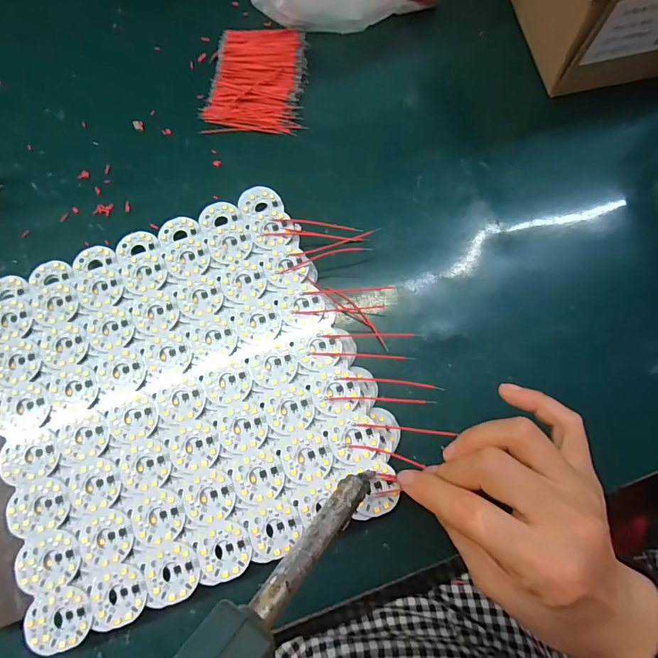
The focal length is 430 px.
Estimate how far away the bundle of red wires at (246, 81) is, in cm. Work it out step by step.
Edge pixels: (212, 81), (303, 81)
Real size ≈ 7.5 cm
Size in the image = 303 − 212 = 91 px
Depth = focal length × real size ÷ size in the image = 430 × 7.5 ÷ 91 = 35.4 cm
